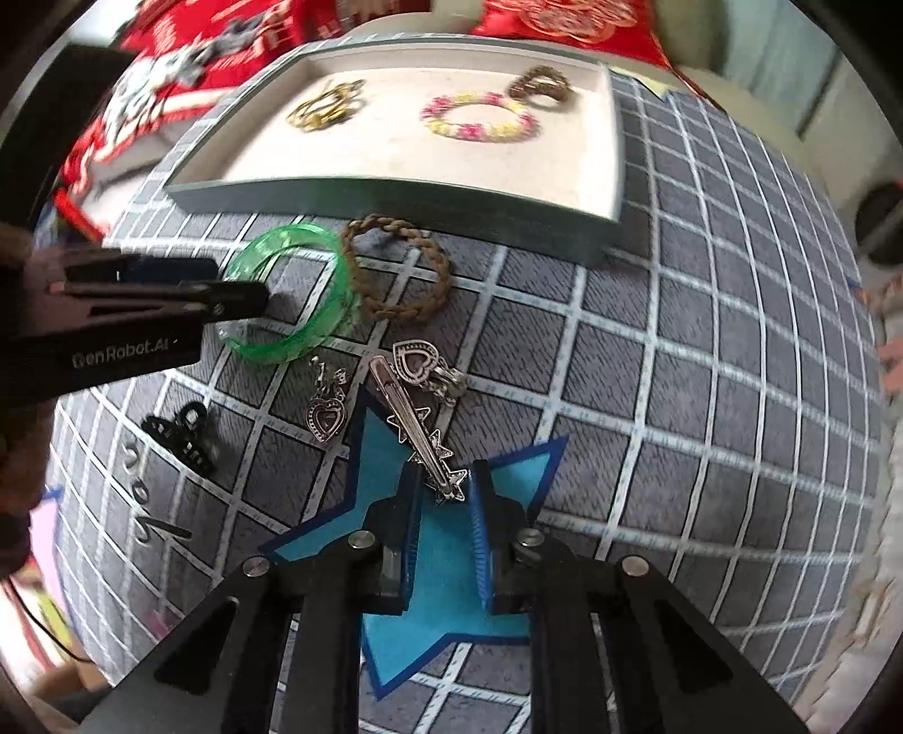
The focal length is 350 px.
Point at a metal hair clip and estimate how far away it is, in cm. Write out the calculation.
Location: (430, 375)
Opposite edges: (392, 348), (466, 389)
Size in the image = sqrt((466 - 392)^2 + (389 - 348)^2) = 85 px
Physical size: about 3.5 cm
Depth = focal length * physical size / size in the image = 350 * 3.5 / 85 = 14.4 cm
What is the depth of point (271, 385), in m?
0.15
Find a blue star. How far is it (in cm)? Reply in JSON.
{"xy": [446, 612], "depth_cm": 11.7}
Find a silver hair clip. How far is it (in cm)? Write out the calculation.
Location: (409, 419)
Opposite edges: (372, 357), (460, 501)
Size in the image = sqrt((460 - 372)^2 + (501 - 357)^2) = 169 px
Physical size: about 6.8 cm
Depth = focal length * physical size / size in the image = 350 * 6.8 / 169 = 14.1 cm
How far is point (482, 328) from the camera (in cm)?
14.5
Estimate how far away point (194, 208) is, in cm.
18.0
